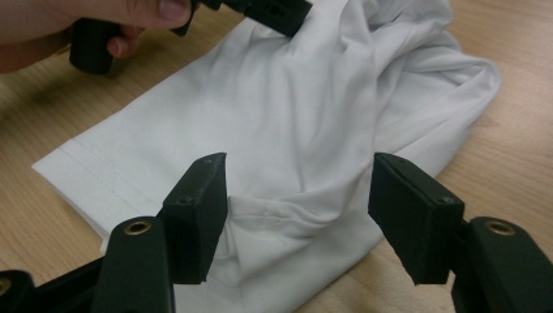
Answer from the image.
Question: Find which of the spot at pixel (438, 133) and the spot at pixel (488, 35) lies farther from the camera. Return JSON.
Answer: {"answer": "spot at pixel (488, 35)"}

Question: Which is at a greater distance from the camera, the spot at pixel (97, 222) or the spot at pixel (240, 261)? Return JSON.
Answer: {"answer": "spot at pixel (97, 222)"}

Question: More than 3 centimeters between the camera and the spot at pixel (462, 266)? Return JSON.
Answer: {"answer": true}

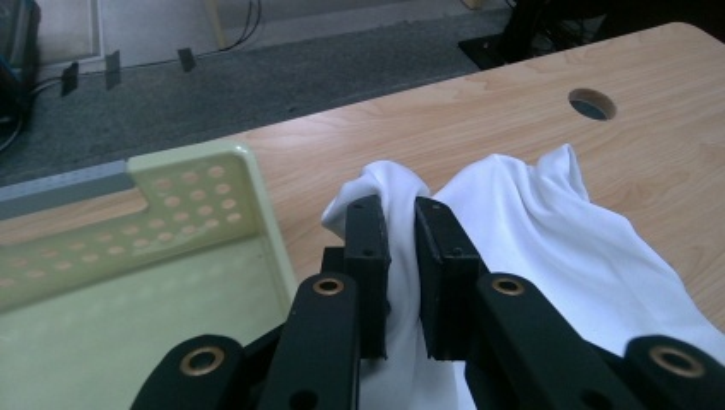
Question: Find which of the spot at pixel (616, 175) and the spot at pixel (455, 87) lies farther from the camera. Return JSON.
Answer: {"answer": "spot at pixel (455, 87)"}

Question: Which is at a greater distance from the camera, the spot at pixel (26, 289) or the spot at pixel (583, 151)? Return JSON.
Answer: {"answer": "spot at pixel (583, 151)"}

Question: More than 20 centimeters between the camera and the spot at pixel (614, 137)? Return JSON.
Answer: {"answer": true}

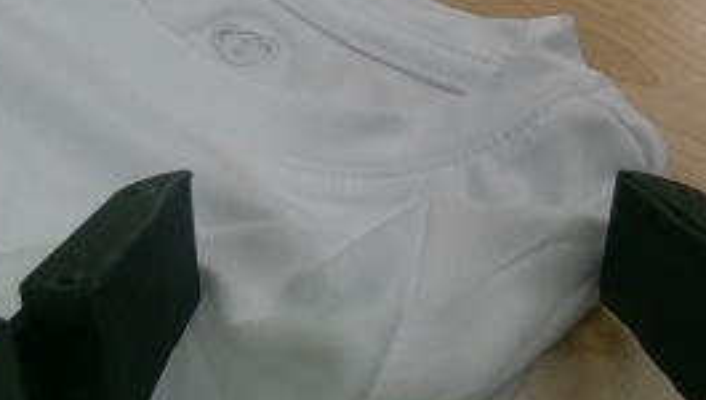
Question: Find which of the spot at pixel (265, 326) and the spot at pixel (230, 102) lies farther from the camera. Return JSON.
Answer: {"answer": "spot at pixel (230, 102)"}

Question: Which is at a greater distance from the camera, the spot at pixel (187, 204) or the spot at pixel (438, 62)? Return JSON.
Answer: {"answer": "spot at pixel (438, 62)"}

Question: More than 31 centimeters between the camera and the spot at pixel (97, 54)? Return JSON.
Answer: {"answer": false}

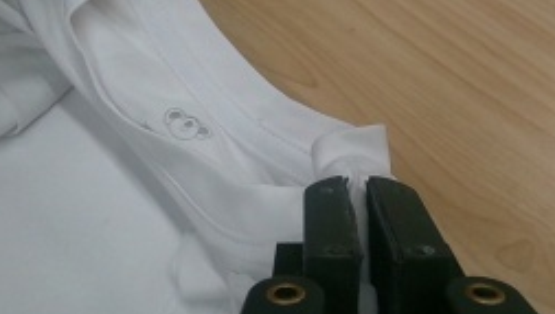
Question: Find which of the spot at pixel (55, 310) and the spot at pixel (288, 255) lies farther from the camera. Return JSON.
Answer: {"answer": "spot at pixel (55, 310)"}

Question: Which is at a greater distance from the camera, the spot at pixel (218, 97) or the spot at pixel (444, 80)? Return JSON.
Answer: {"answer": "spot at pixel (444, 80)"}

Question: More than 3.4 centimeters between the camera and the spot at pixel (406, 211)? Return JSON.
Answer: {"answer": true}

